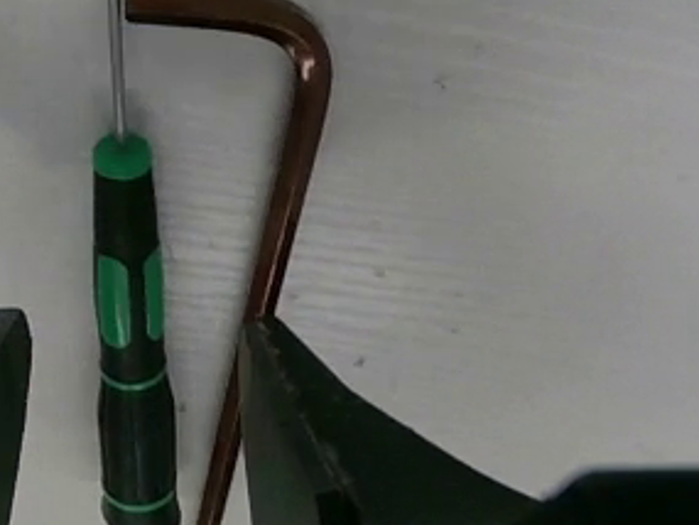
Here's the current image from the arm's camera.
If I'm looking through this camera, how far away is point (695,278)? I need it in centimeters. 20.6
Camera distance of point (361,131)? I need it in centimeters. 16.7
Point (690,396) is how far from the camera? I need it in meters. 0.232
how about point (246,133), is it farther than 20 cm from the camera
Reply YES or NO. NO
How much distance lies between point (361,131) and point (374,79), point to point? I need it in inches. 0.4
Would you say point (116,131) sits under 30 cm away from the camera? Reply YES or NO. YES
